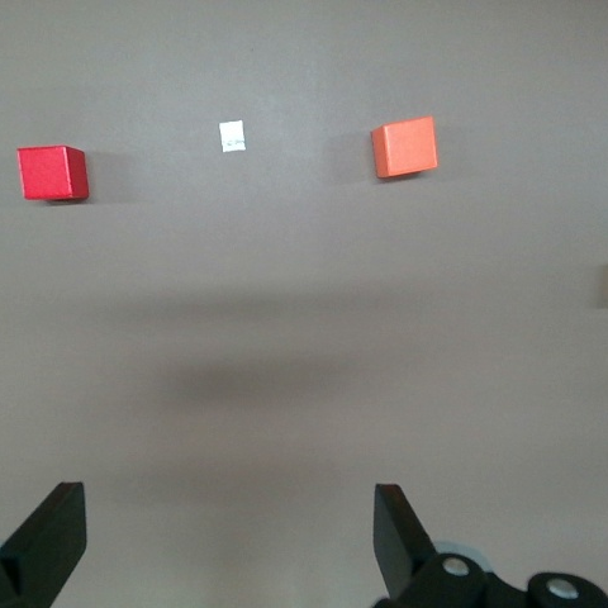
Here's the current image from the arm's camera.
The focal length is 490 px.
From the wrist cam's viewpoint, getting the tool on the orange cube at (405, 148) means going up.
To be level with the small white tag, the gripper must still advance 37 centimetres.
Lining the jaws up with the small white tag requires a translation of 2 centimetres to the left and 21 centimetres up.
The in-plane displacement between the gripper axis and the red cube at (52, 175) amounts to 20 centimetres to the left and 17 centimetres up.
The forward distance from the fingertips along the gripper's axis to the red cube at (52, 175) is 33 centimetres.
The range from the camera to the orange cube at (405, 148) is 48 centimetres.
